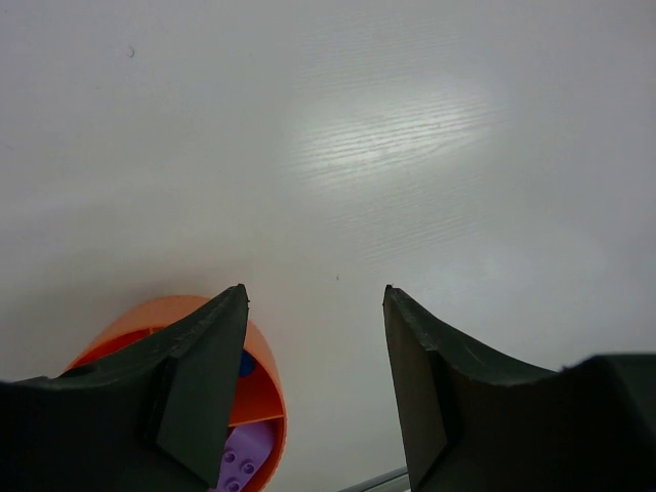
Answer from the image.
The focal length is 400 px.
pixel (312, 388) z-depth ... 361 millimeters.
the studded purple brick at (242, 461) observed depth ... 262 millimeters.
lens-to-pixel (290, 55) distance ... 318 millimeters.
pixel (186, 161) minus the bowl at (261, 359) depth ... 59 millimeters.
measured depth of pixel (379, 332) ... 367 millimeters.
pixel (347, 210) depth ... 345 millimeters.
